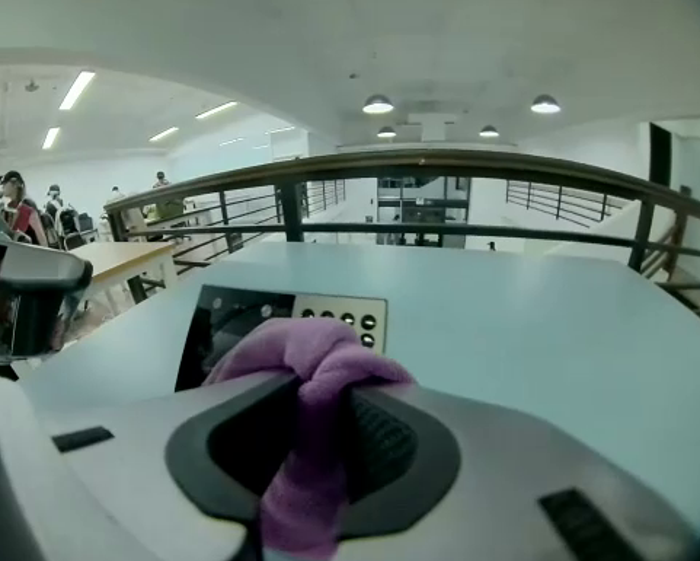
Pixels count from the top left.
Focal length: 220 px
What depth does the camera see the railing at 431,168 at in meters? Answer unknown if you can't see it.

0.57 meters

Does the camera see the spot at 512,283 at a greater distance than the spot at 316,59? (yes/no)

no

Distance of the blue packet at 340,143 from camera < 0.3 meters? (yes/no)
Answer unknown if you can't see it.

unknown

